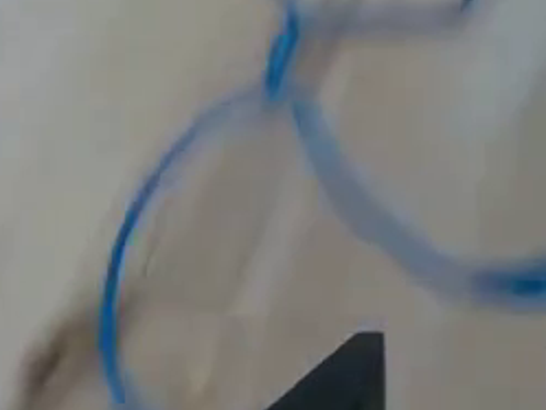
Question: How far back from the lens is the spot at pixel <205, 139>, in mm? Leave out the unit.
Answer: 198

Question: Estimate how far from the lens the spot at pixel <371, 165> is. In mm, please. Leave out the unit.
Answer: 195

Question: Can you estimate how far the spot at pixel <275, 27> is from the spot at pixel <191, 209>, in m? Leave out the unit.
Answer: 0.071

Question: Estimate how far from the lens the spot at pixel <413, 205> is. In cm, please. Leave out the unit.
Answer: 18.9

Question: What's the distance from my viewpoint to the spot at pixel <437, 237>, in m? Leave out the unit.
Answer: 0.183

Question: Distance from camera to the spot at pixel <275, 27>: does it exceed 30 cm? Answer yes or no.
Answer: no

